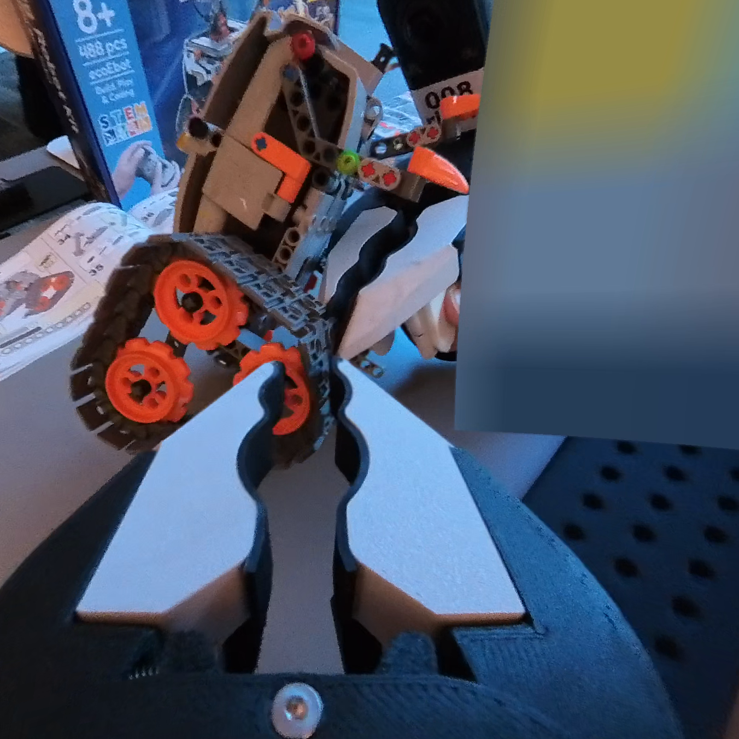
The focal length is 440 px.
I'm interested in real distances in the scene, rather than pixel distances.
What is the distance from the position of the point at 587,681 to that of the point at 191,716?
49 mm

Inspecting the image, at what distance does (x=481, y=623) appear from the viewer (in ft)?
0.207

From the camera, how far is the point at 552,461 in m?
0.256

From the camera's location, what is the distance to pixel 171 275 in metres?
0.157

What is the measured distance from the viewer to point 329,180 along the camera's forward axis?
0.177m

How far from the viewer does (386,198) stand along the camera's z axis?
24.3 cm

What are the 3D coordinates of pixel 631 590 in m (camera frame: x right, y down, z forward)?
(0.111, 0.097, 0.202)

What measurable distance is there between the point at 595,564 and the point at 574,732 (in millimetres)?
180

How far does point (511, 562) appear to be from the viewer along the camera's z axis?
0.073 metres

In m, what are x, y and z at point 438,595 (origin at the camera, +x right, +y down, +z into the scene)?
(0.010, 0.034, 0.066)

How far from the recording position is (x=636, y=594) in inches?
7.93

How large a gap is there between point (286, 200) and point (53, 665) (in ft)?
0.531

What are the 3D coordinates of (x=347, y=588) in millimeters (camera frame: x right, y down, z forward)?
(-4, 37, 72)

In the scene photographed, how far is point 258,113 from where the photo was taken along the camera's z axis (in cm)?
16.8

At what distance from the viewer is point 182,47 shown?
0.395m
